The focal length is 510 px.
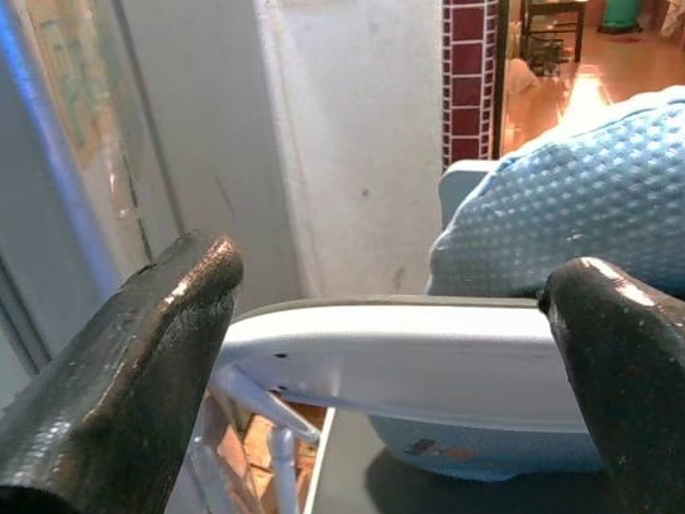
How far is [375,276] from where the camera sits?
1037 mm

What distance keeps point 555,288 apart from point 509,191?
6.33 inches

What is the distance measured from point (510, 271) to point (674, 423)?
194 mm

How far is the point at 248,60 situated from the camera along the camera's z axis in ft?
2.609

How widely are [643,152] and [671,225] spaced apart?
0.032m

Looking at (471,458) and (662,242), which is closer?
(662,242)

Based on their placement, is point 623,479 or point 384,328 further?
point 384,328

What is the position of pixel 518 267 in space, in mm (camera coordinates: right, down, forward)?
(87, 5, 252)

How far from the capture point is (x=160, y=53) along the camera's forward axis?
1.869 ft

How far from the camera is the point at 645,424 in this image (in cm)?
7.2

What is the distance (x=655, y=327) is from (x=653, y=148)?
16.3 cm

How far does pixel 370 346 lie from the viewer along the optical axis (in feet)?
0.782

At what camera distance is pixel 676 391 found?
0.066 m

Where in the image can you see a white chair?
(415, 355)

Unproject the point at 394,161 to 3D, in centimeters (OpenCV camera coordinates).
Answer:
(9.1, -16.7, 89.2)

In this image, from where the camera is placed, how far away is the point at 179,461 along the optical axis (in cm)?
7.7

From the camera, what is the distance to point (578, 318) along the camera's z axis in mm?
89

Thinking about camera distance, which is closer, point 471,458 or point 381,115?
point 471,458
